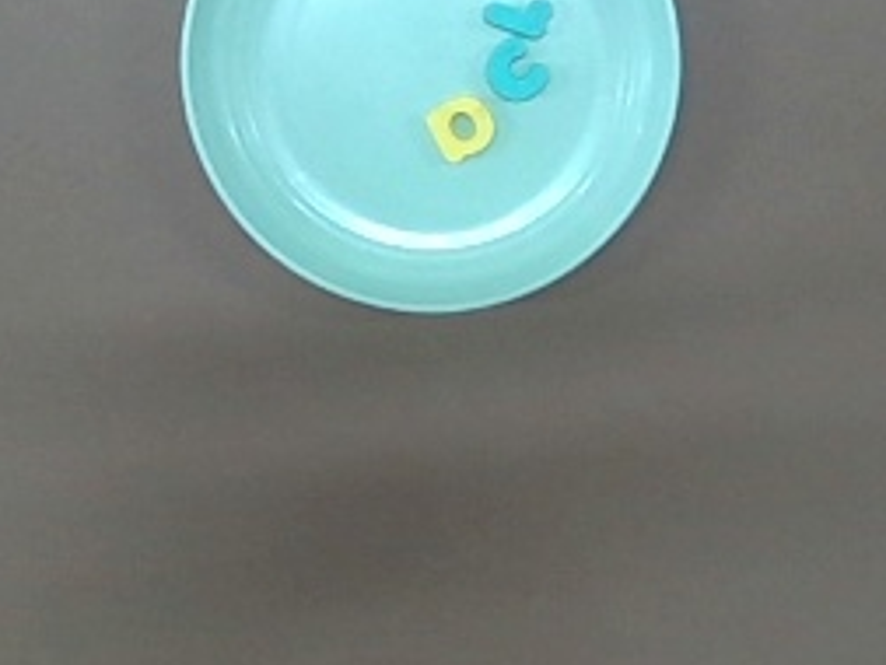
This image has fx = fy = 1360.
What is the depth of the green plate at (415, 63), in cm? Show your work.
True size: about 19.6 cm
Opposite edges: (183, 63), (677, 63)
Size in pixels = 677 - 183 = 494 px
Distance = focal length * true size / size in pixels = 1360 * 19.6 / 494 = 54.0 cm
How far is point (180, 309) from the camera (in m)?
0.576
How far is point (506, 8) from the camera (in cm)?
55.0
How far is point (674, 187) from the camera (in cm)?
57.0
